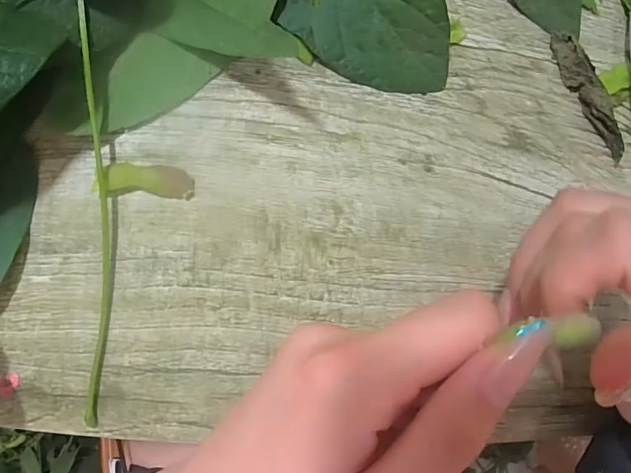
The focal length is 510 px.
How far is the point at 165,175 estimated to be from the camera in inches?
7.65

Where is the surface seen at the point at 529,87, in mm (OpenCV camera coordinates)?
(106, -74, 227)

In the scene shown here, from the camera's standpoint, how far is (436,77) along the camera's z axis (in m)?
0.214

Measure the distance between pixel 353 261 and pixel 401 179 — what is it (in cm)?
4.1

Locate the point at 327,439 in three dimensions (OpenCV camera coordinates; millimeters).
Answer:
(4, 48, 115)

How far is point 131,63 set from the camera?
0.623 feet

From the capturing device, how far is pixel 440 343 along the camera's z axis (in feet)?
0.400

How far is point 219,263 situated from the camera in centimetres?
20.2

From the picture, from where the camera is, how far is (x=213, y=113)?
0.200 metres

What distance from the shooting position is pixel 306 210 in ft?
0.683

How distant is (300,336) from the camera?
0.139 m

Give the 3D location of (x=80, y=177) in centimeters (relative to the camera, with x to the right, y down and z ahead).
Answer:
(-9.4, -2.6, 19.1)

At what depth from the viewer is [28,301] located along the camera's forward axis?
18.8 centimetres
